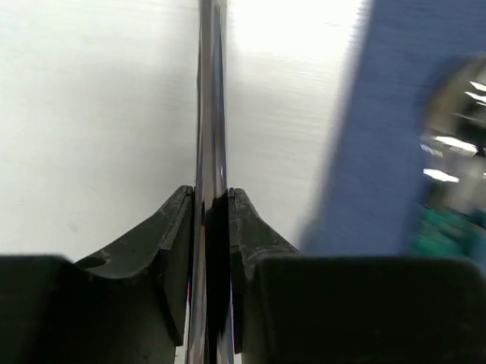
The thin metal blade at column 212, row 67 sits 10 centimetres from the gripper's fingertips.
